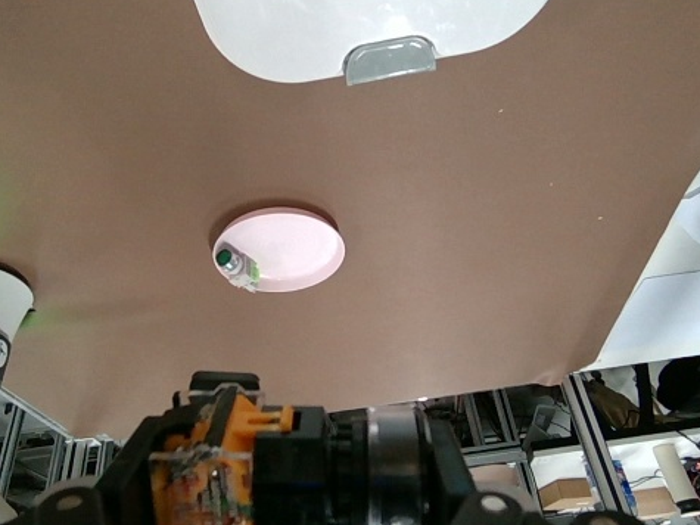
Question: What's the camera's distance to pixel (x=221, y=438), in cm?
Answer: 13.0 centimeters

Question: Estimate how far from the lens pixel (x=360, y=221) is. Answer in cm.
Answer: 78.9 centimeters

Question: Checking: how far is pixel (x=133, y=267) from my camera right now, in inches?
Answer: 32.1 inches

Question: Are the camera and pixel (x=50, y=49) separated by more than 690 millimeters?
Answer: No

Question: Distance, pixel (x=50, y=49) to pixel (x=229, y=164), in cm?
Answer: 22.1 centimeters

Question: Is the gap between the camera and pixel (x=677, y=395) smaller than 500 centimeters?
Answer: Yes

